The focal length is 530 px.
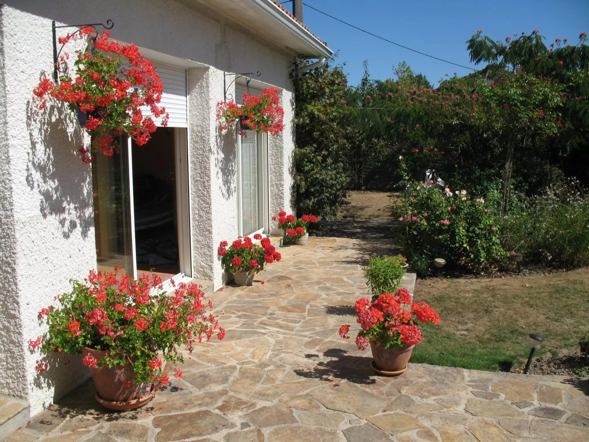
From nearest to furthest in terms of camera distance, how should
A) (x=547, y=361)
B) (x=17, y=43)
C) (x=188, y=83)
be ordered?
(x=17, y=43)
(x=547, y=361)
(x=188, y=83)

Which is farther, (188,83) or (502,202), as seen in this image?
(502,202)

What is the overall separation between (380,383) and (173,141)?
4473 millimetres

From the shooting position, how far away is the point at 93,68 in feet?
13.6

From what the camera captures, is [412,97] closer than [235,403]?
No

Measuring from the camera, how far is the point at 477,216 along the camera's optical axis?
8.68m

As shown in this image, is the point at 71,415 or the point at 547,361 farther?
the point at 547,361

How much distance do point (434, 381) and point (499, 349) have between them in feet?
4.19

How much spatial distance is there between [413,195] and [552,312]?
309 cm

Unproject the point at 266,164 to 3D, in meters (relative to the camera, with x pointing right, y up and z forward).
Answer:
(-0.56, 1.14, 10.70)

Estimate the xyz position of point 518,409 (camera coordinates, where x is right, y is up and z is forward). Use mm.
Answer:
(1816, -1523, 4309)

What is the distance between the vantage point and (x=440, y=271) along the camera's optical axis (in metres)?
8.88

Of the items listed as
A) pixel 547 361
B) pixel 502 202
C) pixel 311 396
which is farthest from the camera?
pixel 502 202

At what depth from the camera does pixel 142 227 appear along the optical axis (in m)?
7.86

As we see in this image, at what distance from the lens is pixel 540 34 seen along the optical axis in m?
12.2

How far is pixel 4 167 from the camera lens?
3.79m

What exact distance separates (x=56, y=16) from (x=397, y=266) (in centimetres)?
429

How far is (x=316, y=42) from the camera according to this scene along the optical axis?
10.2m

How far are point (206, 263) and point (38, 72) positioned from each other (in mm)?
3865

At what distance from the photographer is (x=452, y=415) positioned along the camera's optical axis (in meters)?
4.21

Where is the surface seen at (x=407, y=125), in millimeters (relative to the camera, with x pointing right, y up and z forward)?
(2469, 2092, 11602)

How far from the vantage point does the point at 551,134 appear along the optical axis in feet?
35.2

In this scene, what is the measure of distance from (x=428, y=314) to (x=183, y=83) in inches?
172
